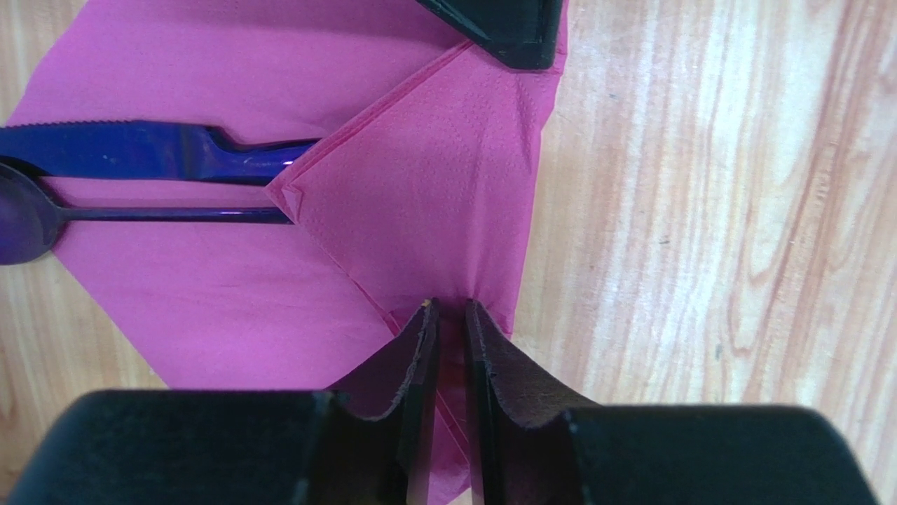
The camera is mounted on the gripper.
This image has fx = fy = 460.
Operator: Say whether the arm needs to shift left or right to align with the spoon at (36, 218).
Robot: left
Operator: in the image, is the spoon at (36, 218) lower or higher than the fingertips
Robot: higher
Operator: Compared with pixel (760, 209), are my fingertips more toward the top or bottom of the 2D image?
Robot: bottom
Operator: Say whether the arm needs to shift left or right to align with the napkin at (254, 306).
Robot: left
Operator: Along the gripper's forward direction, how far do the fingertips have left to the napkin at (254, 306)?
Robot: 8 mm
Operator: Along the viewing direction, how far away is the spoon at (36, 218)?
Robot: 157 mm
